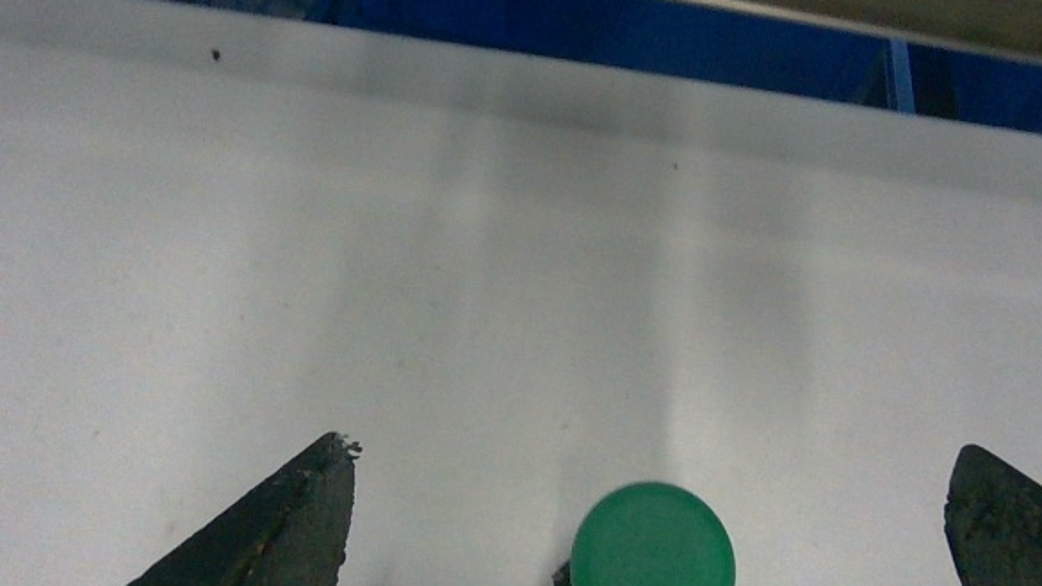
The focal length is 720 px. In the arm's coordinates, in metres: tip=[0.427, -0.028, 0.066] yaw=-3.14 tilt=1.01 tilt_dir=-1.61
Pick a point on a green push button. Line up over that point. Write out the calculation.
Green push button: at (652, 567)
Going straight down, the gripper lands at: (601, 532)
Error right in the image ~ 0.011 m
Error up in the image ~ -0.007 m
Image right, in the arm's axes = (cos(yaw), sin(yaw)) = (cos(-3.14), sin(-3.14)) = (-1.000, -0.002)
Image up, in the arm's axes = (-sin(yaw), cos(yaw)) = (0.002, -1.000)
Move = error right * image right + error up * image up = 0.011 * (-1.000, -0.002) + (-0.007) * (0.002, -1.000) = (-0.011, 0.007) m
New position = tip + move = (0.427, -0.028) + (-0.011, 0.007) = (0.416, -0.021) m
Length of the move = sqrt((-0.011)**2 + 0.007**2) = 0.013 m
Lined up before moving (within 0.02 m)? 0.013 < 0.02, so yes
